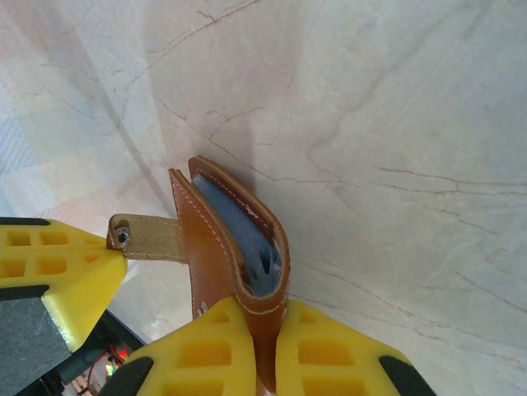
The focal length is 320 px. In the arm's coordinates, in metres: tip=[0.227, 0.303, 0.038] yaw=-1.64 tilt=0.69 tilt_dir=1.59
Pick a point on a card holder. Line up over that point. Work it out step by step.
Card holder: pixel (216, 247)
Going straight down, the gripper lands at: (317, 269)
Gap right in the image ≈ -0.021 m
Gap up in the image ≈ 0.014 m
Image right, in the arm's axes = (cos(yaw), sin(yaw)) = (cos(-1.64), sin(-1.64)) = (-0.069, -0.998)
Image up, in the arm's axes = (-sin(yaw), cos(yaw)) = (0.998, -0.069)
Move = gap right × image right + gap up × image up = -0.021 × (-0.069, -0.998) + 0.014 × (0.998, -0.069) = (0.015, 0.020) m
Goal = tip + move = (0.227, 0.303) + (0.015, 0.020) = (0.242, 0.323) m
Distance to move = √(0.015² + 0.020²) = 0.025 m
Already lined up (within 0.02 m)? 0.025 ≥ 0.02, so no
